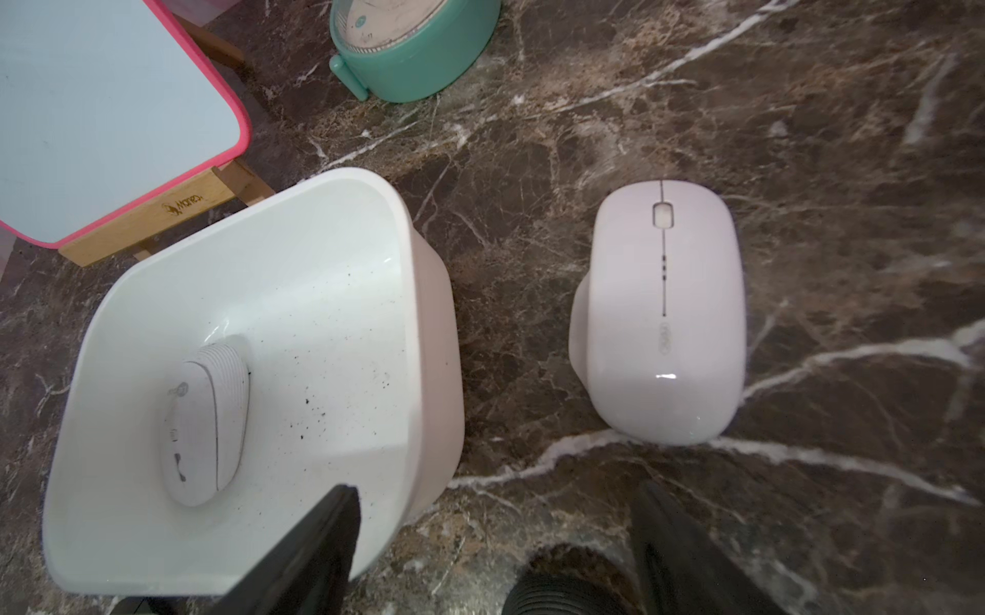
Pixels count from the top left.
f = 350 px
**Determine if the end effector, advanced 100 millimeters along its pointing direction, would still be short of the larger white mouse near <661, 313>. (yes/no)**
No

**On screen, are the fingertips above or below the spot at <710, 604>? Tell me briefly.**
The fingertips appear above the spot at <710, 604> in the shot.

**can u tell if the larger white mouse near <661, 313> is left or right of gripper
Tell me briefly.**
Horizontally, the larger white mouse near <661, 313> is offset from the gripper to the right.

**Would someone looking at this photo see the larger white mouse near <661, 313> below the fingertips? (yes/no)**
No.

